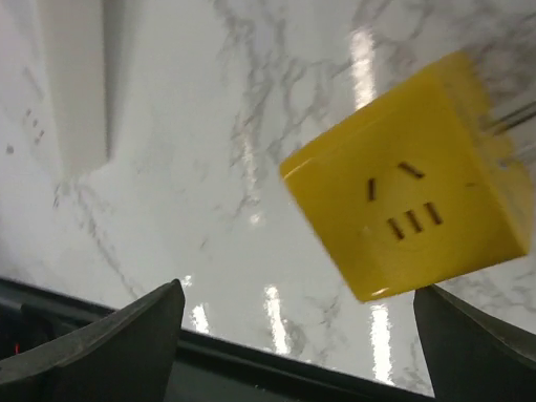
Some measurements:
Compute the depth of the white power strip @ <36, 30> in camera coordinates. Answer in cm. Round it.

18

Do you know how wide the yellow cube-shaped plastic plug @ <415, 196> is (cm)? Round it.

8

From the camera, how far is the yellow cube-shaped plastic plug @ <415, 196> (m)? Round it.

0.12

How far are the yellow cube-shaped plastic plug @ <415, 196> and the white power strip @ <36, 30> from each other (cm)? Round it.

18

